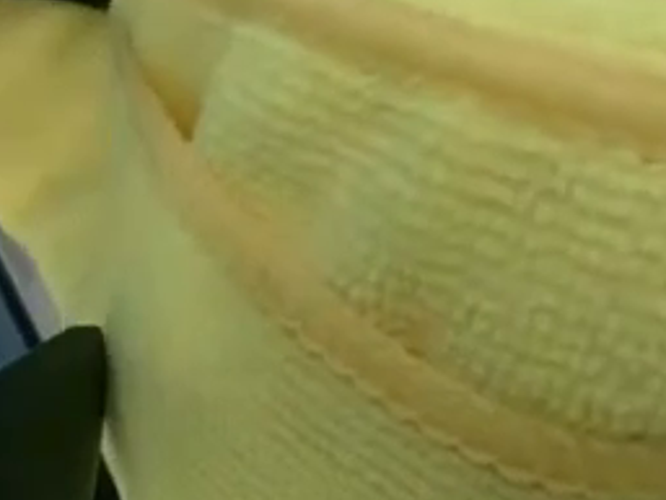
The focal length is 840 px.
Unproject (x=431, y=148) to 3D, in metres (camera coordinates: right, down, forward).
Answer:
(0.008, -0.009, 0.073)

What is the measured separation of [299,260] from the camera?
0.081m

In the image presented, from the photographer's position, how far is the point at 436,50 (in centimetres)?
7.4

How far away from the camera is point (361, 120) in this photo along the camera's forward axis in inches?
3.05

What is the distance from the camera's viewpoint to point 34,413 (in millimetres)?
76

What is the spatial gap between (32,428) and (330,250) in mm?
32

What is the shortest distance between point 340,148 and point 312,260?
0.011 metres

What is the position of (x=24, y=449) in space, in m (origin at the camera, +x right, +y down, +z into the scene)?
(-0.027, 0.018, 0.073)

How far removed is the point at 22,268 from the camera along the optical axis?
11.50 inches

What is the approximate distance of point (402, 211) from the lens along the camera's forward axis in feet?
0.246

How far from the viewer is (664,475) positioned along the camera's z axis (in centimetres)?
7.6

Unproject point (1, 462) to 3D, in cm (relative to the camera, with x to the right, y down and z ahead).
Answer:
(-2.8, 1.8, 6.8)

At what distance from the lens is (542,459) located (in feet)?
0.243

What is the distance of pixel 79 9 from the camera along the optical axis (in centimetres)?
14.9
